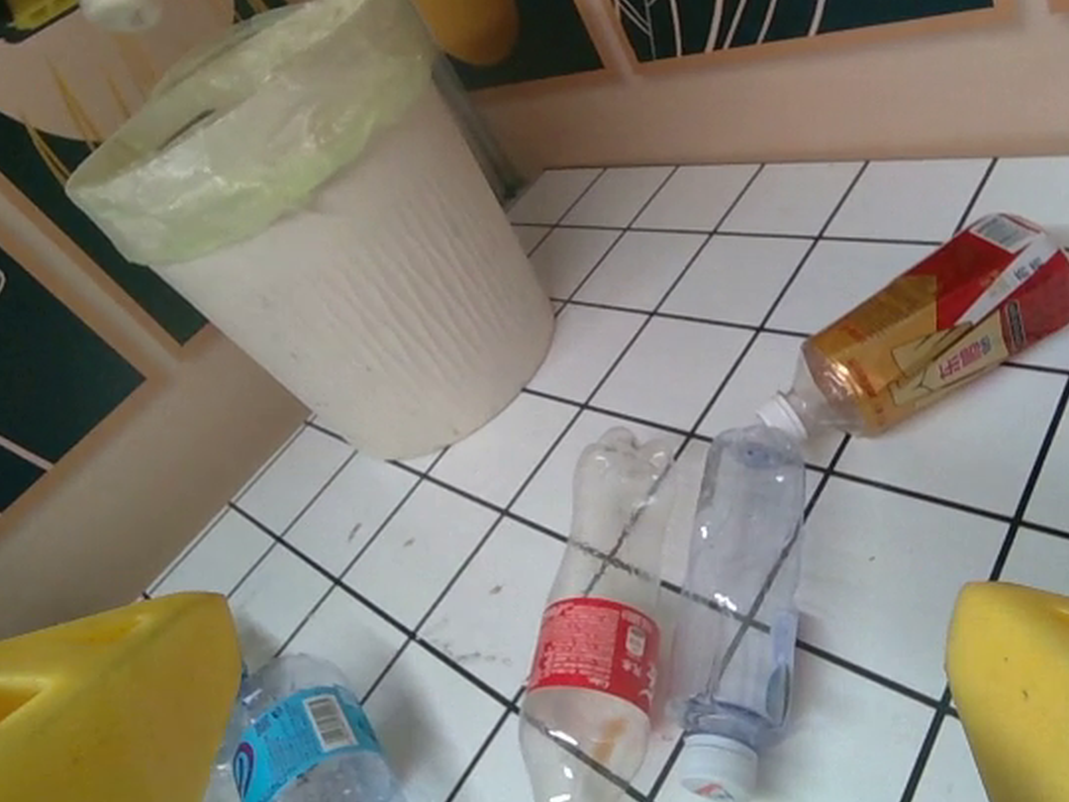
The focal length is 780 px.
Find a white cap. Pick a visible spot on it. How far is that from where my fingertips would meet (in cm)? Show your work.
Where the fingertips would meet: pixel (590, 629), depth: about 9.3 cm
White cap: pixel (717, 767), depth: about 32.4 cm
Forward = object depth - fingertip depth = 32.4 - 9.3 = 23.1 cm
Right of the fingertips: about 5.8 cm
Down from the fingertips: about 14.3 cm
Straight-line distance = sqrt(forward^2 + right^2 + down^2) = sqrt(23.1^2 + 5.8^2 + 14.3^2) = 27.8 cm
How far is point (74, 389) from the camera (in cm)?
68.9
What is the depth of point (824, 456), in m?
0.46
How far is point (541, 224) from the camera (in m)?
0.83
